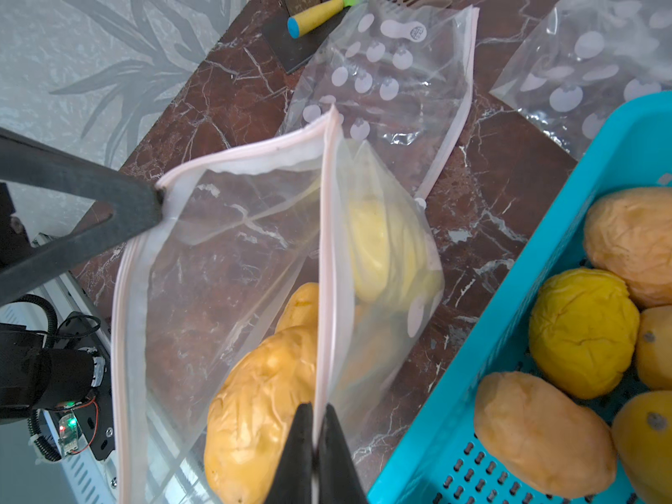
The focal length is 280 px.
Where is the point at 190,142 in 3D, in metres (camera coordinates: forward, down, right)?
(0.457, -0.171, -0.245)

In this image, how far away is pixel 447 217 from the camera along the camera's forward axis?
0.312 m

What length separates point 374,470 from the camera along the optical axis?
253 millimetres

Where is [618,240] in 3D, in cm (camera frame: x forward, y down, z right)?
(22.0, -0.8, 20.0)

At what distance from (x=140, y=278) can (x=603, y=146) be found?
27.6cm

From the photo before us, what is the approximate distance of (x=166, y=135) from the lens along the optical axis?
18.90 inches

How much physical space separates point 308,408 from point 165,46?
0.679 metres

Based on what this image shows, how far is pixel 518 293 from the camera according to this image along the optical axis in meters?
0.178

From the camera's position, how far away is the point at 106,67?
46.4 centimetres

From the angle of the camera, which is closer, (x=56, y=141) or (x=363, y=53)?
(x=363, y=53)

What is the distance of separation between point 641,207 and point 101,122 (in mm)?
729

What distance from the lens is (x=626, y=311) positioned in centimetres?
20.8

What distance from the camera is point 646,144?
21.2 centimetres

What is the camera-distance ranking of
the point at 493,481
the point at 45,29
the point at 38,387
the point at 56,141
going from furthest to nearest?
the point at 56,141
the point at 45,29
the point at 38,387
the point at 493,481

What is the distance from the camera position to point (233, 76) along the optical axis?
48.3 cm

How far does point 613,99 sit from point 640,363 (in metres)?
0.225

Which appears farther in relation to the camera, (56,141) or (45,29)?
(56,141)

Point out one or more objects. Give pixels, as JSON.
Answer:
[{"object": "bag", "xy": [232, 261]}]
